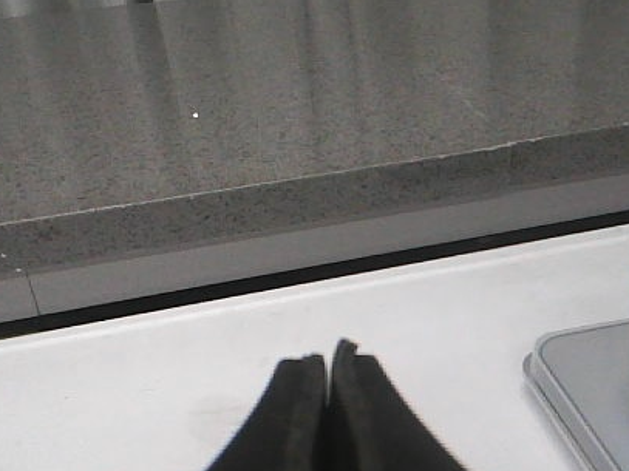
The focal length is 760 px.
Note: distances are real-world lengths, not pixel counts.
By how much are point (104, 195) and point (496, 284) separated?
303 millimetres

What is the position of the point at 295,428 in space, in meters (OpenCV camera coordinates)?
(-0.002, 0.024, 0.096)

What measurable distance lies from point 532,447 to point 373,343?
0.134 metres

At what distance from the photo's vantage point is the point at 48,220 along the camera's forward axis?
52.8 cm

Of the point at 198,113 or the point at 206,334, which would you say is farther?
the point at 198,113

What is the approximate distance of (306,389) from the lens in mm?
109

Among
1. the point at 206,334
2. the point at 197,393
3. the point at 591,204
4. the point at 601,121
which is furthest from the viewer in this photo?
the point at 591,204

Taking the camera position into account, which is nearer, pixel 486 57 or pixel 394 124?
pixel 394 124

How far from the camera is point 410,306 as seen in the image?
22.45 inches

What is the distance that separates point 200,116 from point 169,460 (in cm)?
32.2

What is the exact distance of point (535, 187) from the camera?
2.020 ft

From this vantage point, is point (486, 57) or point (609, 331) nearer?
point (609, 331)

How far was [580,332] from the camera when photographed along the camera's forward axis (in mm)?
472

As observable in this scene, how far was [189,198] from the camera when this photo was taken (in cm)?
54.2

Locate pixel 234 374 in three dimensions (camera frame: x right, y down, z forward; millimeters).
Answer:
(-55, 95, 518)

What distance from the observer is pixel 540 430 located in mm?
455

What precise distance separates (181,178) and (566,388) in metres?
0.306

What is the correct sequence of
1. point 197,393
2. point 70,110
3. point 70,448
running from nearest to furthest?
point 70,448 → point 197,393 → point 70,110

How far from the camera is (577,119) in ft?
1.988

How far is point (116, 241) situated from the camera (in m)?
0.547

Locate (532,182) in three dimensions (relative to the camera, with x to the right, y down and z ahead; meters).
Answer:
(0.173, -0.042, 0.600)

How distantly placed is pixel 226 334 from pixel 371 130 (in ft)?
0.664

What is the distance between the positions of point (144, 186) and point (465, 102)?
0.285 m
